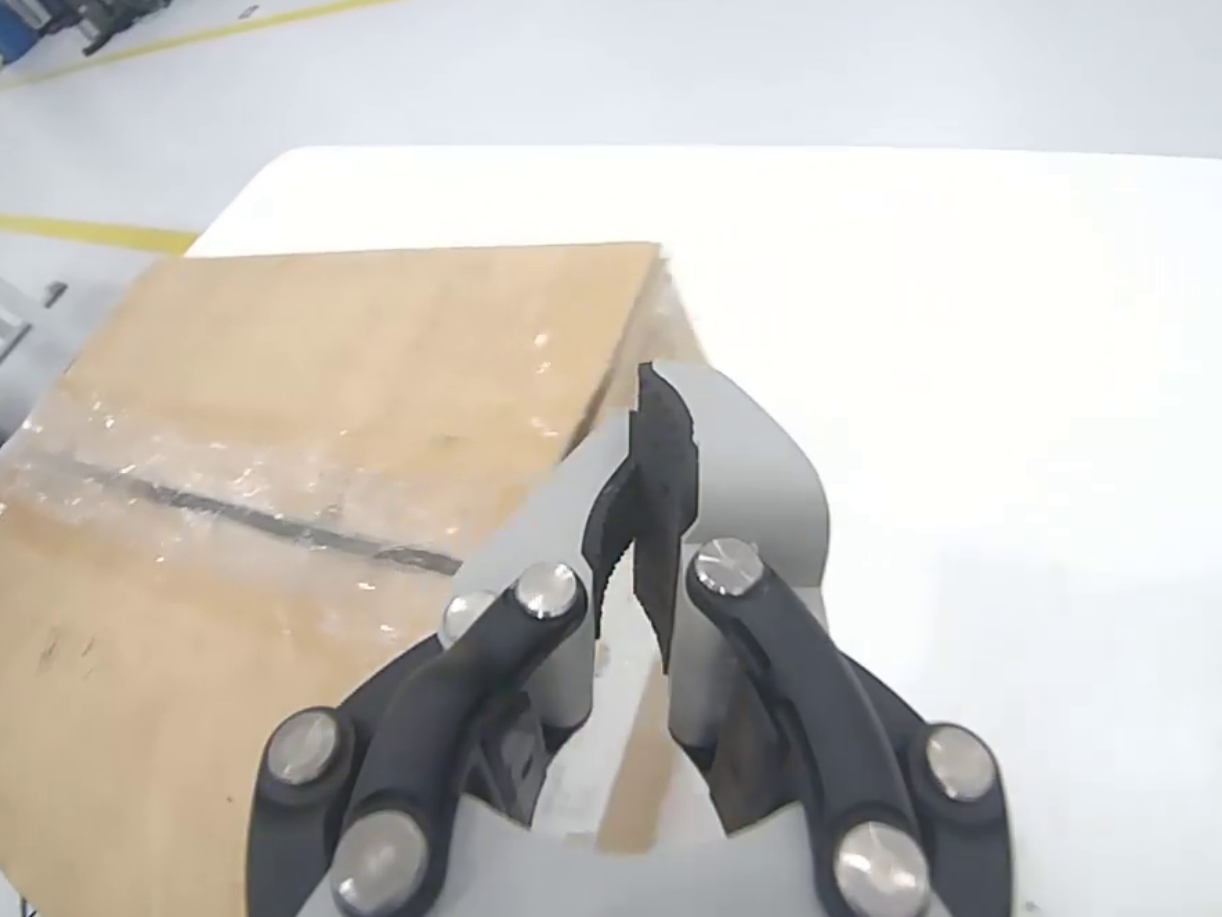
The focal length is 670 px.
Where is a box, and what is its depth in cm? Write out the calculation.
Pixel: (91, 665)
Opposite edges: (15, 884), (453, 251)
Size in pixels = √((453 − 15)² + (884 − 251)²) = 770 px
True size ≈ 23.9 cm
Depth = focal length × true size ÷ size in pixels = 670 × 23.9 ÷ 770 = 20.8 cm
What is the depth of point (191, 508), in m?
0.232
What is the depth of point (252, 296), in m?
0.291
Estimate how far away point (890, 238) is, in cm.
39.3
